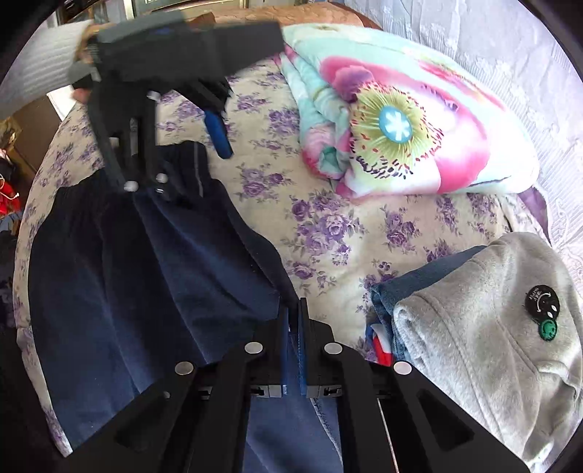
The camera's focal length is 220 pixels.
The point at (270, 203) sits 226 mm from the camera.
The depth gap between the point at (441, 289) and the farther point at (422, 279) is 39 mm.
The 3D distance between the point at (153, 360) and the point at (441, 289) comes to 223 mm.
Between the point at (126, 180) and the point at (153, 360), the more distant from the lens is the point at (153, 360).
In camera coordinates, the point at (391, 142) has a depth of 172 mm.
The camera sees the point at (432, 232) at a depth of 235 mm.
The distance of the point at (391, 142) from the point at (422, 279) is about 123 mm.
